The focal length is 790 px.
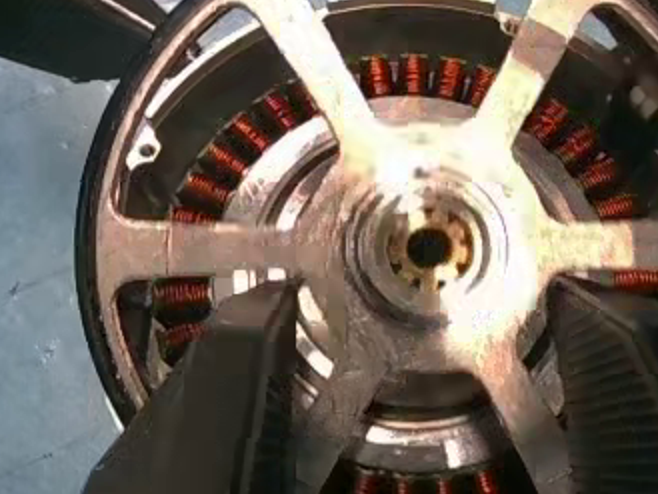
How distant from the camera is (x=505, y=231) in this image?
0.311ft

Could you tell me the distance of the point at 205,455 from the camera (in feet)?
0.217

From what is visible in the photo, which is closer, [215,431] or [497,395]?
[215,431]

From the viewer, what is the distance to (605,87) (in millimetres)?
102

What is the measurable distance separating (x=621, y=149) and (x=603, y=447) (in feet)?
0.135

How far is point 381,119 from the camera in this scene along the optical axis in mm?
104

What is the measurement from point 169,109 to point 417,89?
33 millimetres

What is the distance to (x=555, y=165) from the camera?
0.339ft

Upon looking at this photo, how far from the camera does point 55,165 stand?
0.176m

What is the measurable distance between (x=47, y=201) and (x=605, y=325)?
12.9 cm

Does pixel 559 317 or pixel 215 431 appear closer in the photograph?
pixel 215 431

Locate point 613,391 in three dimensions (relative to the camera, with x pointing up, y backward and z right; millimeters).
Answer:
(-14, -78, 28)

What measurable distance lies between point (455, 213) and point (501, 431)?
0.089 feet

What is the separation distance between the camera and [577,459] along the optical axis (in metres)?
0.086

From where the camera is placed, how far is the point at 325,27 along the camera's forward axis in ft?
0.328

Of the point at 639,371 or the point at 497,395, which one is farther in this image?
the point at 497,395

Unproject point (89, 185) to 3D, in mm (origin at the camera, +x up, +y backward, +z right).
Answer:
(8, -103, -31)
